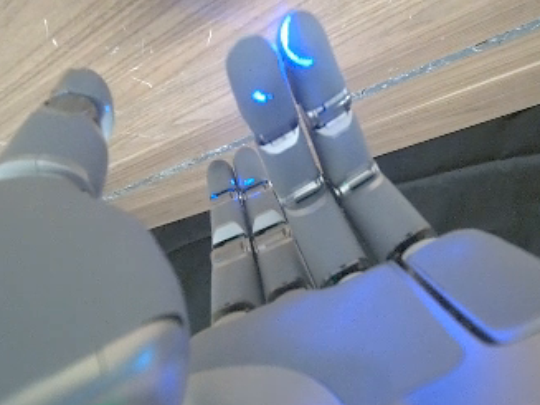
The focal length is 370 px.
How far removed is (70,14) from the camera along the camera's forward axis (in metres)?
0.21

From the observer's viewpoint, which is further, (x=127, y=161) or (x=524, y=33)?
(x=127, y=161)

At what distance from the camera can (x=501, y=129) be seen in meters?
0.55

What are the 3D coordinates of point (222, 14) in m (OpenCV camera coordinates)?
(-0.030, -0.109, 0.236)

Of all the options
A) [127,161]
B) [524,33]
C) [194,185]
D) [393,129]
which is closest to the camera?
[524,33]

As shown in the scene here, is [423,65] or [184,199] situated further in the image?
[184,199]

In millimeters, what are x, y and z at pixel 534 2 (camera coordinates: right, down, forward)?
(206, -143, 284)

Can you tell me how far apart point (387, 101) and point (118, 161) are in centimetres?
31.3

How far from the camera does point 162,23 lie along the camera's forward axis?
235 mm

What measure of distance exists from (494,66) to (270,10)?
27.3 centimetres

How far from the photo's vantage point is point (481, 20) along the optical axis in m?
0.30

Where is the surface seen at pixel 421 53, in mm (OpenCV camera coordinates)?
(136, -122, 327)

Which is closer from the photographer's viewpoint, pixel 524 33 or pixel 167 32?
pixel 167 32

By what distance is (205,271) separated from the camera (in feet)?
2.49

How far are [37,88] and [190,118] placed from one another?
12.9 cm

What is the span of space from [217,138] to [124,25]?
19.4 centimetres

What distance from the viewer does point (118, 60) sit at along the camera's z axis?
0.26 meters

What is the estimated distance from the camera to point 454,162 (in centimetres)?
56.8

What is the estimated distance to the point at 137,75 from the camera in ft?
0.93

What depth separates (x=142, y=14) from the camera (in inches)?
8.81

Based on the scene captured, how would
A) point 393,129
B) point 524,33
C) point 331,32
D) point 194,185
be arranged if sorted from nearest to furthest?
point 331,32 < point 524,33 < point 393,129 < point 194,185

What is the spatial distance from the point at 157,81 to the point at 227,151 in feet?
0.58

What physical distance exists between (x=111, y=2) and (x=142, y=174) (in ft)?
0.96
